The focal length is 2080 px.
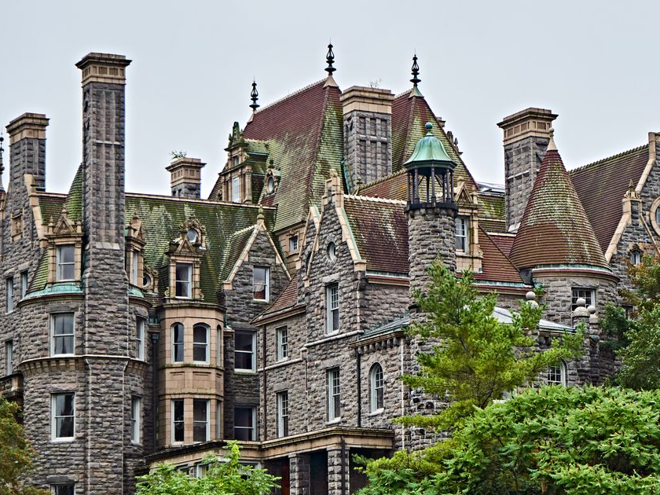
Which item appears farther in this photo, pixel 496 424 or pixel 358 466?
pixel 358 466

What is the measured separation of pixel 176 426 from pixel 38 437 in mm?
5130

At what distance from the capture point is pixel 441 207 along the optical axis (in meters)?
64.8

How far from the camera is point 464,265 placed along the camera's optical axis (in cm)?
7046

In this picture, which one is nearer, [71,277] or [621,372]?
[621,372]

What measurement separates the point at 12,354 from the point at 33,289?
337cm

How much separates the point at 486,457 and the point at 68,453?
950 inches

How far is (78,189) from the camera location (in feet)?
253

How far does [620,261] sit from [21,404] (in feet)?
72.9

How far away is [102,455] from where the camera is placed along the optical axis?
7357 centimetres

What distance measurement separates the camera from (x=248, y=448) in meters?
68.9

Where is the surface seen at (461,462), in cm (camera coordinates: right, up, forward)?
(342, -559, 5397)

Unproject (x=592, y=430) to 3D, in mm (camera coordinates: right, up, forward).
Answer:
(6509, -4557, 51433)

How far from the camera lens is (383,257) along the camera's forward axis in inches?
2714

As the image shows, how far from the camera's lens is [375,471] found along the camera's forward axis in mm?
57089

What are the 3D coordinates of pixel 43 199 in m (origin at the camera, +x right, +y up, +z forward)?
(-10.55, 1.75, 77.02)

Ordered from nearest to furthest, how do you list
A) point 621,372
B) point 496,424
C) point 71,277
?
point 496,424
point 621,372
point 71,277

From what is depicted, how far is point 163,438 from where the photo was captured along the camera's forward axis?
7564 cm

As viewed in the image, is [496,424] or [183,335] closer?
[496,424]

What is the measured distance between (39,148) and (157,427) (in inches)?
468

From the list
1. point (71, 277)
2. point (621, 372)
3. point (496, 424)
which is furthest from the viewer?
point (71, 277)

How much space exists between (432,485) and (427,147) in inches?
542

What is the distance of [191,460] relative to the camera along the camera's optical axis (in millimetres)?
71658
